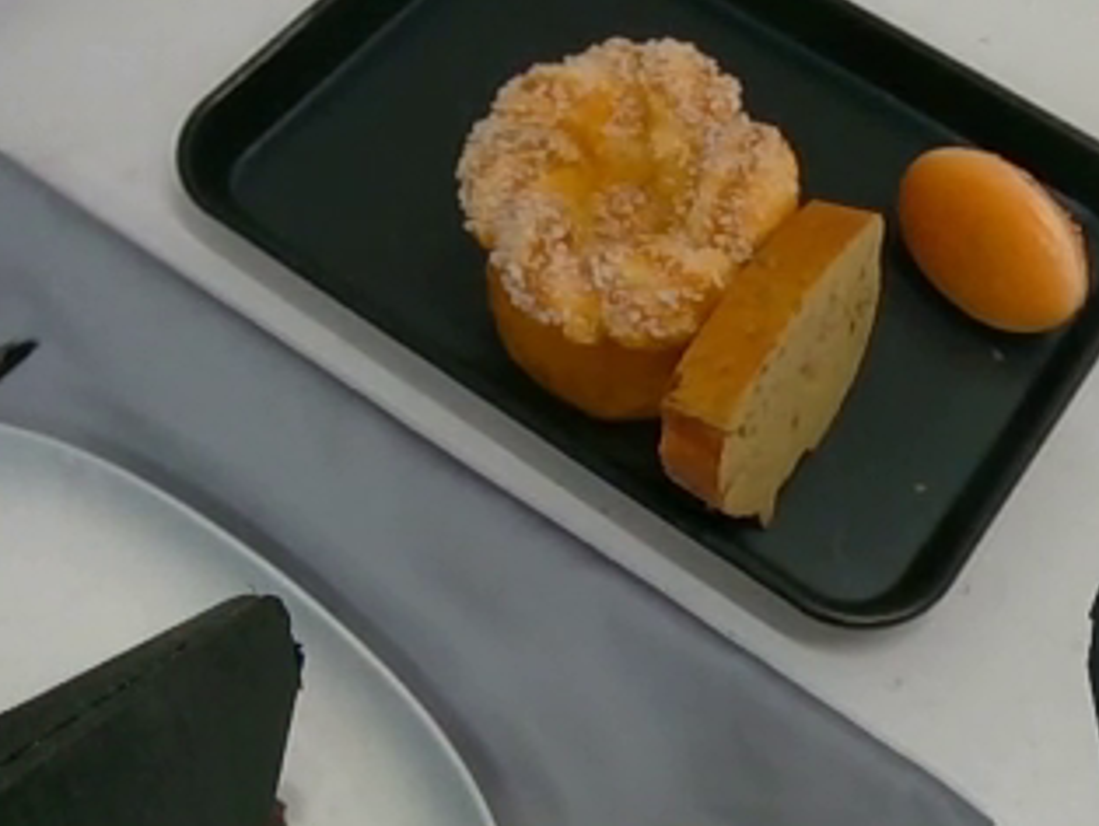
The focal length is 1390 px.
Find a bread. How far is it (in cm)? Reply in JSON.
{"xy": [768, 376], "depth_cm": 43.5}
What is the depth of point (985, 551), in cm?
49.8
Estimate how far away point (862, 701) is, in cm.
46.8
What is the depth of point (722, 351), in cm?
43.1
